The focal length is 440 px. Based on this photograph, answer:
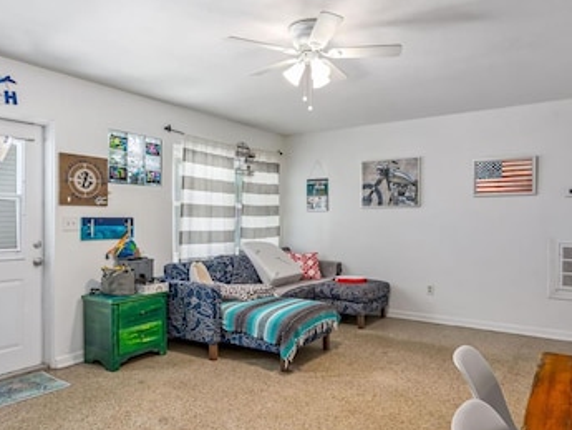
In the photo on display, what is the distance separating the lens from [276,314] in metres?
3.66

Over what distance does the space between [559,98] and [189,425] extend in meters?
4.56

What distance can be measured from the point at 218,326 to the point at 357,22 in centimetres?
263

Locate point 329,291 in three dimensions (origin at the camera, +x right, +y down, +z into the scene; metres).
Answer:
(0.51, 0.89, 5.11)

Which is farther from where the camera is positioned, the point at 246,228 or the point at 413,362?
the point at 246,228

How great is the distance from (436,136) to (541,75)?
1564mm

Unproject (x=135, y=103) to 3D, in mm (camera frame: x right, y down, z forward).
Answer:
(-1466, -1080, 4373)

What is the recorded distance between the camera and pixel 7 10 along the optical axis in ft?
8.73

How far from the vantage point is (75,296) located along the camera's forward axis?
3834 mm

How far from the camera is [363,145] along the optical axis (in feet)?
19.0

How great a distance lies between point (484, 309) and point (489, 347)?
82 cm

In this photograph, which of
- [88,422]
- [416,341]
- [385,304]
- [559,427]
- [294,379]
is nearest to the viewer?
[559,427]

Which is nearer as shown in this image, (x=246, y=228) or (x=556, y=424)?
(x=556, y=424)

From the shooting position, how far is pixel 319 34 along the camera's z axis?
2.55 meters

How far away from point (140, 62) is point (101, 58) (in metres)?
0.28

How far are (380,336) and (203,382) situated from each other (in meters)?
2.07

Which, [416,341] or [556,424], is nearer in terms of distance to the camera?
[556,424]

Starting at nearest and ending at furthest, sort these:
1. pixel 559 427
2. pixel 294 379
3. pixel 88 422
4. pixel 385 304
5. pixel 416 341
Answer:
pixel 559 427 → pixel 88 422 → pixel 294 379 → pixel 416 341 → pixel 385 304

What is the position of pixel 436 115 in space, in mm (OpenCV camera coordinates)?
(1782, -1165, 5198)

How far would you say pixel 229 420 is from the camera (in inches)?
107

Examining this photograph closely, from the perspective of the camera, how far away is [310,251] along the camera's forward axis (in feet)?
20.6

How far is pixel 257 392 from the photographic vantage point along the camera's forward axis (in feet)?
10.3

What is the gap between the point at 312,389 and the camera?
10.5 feet
